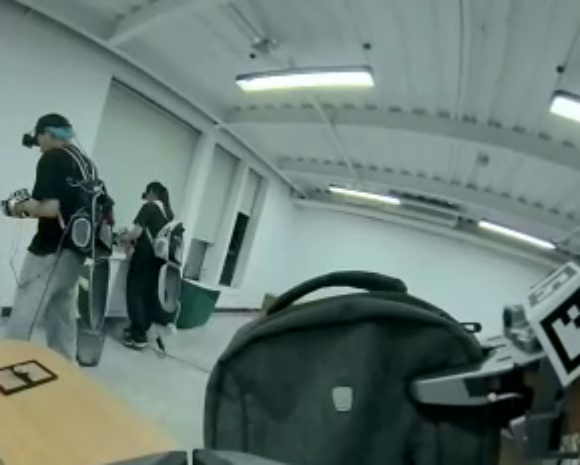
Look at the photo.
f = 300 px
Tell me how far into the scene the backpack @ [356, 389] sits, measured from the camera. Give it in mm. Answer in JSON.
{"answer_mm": 271}

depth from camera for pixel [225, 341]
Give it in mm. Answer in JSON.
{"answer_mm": 2950}

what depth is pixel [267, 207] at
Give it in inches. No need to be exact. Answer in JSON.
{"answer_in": 196}

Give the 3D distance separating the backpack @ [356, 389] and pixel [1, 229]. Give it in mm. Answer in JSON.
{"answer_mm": 2460}

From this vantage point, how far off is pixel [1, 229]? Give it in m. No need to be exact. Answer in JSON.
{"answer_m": 1.56}

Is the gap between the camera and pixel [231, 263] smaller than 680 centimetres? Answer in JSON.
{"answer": true}

